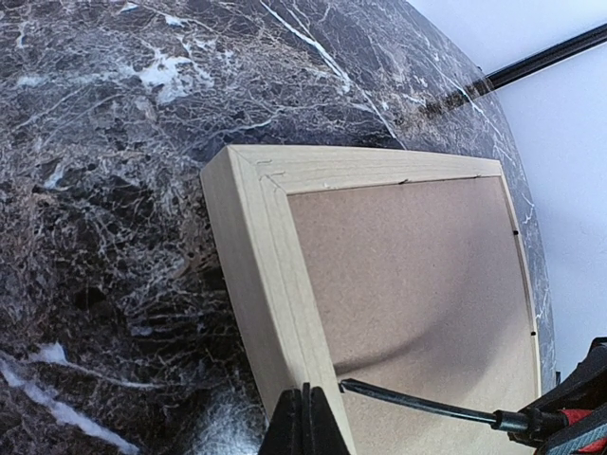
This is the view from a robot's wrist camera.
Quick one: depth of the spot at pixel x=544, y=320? 45.1 centimeters
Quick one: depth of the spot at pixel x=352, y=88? 19.8 centimeters
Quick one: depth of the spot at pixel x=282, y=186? 11.3 centimeters
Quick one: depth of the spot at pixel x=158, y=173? 10.8 centimeters
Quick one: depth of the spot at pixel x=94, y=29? 9.9 centimeters
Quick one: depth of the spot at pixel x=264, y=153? 11.2 centimeters
